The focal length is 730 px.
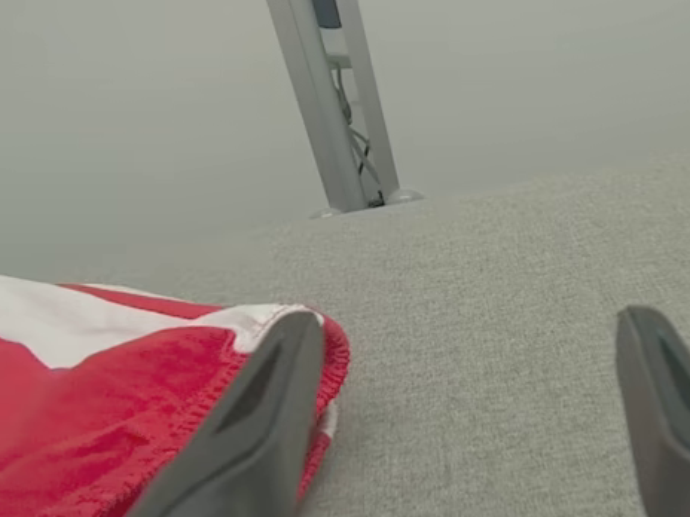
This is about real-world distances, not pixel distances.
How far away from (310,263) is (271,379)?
26.3 cm

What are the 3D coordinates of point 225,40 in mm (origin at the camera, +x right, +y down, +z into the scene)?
(-100, -185, 648)

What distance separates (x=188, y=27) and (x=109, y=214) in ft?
0.647

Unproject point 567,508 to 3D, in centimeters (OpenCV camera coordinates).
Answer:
(5.9, 6.7, 18.8)

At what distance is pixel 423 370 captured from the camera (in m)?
0.255

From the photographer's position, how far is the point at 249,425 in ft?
0.273

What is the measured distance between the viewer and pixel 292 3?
0.634 metres

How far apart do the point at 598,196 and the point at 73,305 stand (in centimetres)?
25.0

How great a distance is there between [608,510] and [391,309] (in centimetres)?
13.0

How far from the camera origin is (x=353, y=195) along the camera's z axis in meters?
0.722

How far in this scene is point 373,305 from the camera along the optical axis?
30.3 cm

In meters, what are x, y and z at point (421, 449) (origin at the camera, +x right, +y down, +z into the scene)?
(0.023, 0.058, 0.220)

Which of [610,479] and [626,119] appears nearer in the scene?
[610,479]

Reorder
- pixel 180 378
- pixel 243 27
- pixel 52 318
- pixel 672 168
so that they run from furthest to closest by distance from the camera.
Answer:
pixel 243 27, pixel 672 168, pixel 52 318, pixel 180 378

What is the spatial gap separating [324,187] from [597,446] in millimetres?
535

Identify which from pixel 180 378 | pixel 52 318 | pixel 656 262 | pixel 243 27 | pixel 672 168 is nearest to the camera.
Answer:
pixel 180 378

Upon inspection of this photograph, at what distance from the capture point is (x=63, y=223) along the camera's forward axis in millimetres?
736

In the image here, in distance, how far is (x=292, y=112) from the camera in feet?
2.222

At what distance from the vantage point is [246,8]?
0.633 m

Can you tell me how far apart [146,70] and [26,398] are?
45.0 centimetres

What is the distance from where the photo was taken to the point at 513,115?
0.668 meters

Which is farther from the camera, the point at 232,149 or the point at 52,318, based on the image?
the point at 232,149

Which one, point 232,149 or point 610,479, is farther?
point 232,149
